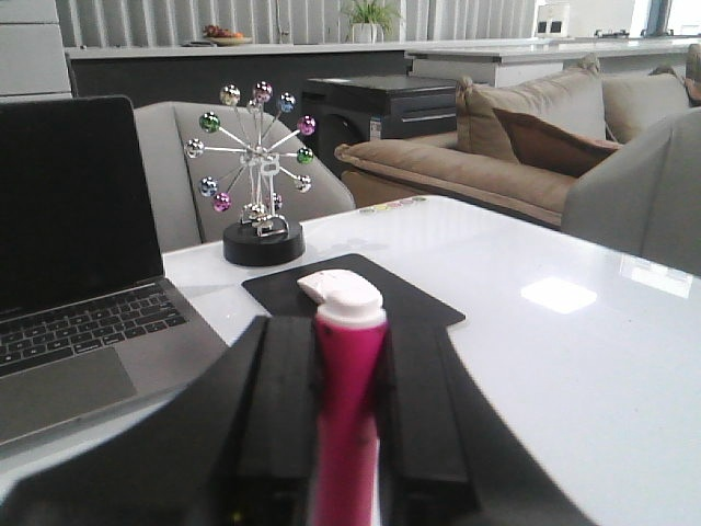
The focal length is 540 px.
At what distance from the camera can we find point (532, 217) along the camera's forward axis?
1350 millimetres

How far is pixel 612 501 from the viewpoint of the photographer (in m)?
0.335

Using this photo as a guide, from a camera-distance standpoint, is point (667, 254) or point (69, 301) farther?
point (667, 254)

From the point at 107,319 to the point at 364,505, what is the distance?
47.8 cm

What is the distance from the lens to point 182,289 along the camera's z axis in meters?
0.609

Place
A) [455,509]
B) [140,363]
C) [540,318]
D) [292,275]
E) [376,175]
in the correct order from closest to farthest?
[455,509]
[140,363]
[540,318]
[292,275]
[376,175]

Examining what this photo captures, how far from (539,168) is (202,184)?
1.102 metres

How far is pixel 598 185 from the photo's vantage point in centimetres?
97.5

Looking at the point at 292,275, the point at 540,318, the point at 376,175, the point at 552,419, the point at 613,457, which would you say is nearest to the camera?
the point at 613,457

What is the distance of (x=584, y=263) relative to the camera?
671mm

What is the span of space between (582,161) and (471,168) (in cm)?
28.8

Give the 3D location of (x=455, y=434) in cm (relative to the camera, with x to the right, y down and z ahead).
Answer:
(1.5, 2.9, 8.0)

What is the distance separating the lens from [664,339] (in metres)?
0.507

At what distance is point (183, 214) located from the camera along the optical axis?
2.931 ft

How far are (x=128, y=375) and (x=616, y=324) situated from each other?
1.487 feet

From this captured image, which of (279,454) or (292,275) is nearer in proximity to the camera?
(279,454)

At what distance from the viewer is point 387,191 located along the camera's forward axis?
5.316ft

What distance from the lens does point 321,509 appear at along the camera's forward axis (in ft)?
0.383

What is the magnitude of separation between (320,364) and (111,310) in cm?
50.1

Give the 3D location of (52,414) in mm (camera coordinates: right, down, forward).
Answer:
(-221, 130, 400)

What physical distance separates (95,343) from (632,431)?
0.448 metres

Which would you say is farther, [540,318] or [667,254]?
[667,254]

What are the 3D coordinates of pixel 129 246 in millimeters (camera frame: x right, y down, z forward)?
(-243, 8, 592)
